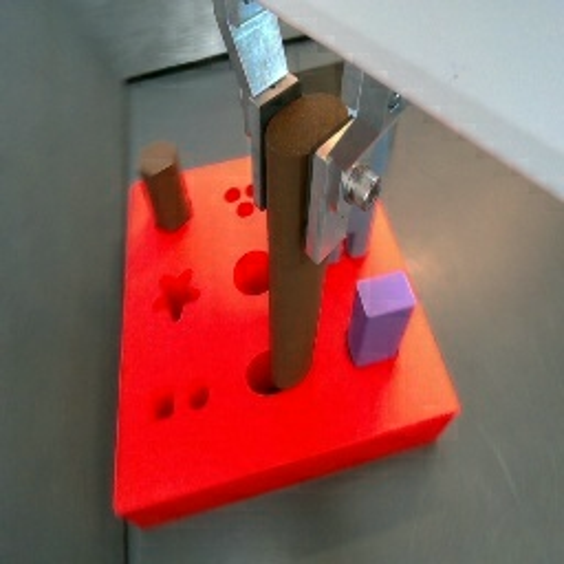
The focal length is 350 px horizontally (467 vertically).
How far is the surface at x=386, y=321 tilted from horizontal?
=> 89°
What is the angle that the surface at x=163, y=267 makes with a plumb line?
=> 89°
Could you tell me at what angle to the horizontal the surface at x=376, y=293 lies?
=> 1°
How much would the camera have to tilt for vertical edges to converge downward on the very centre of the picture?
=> 37°
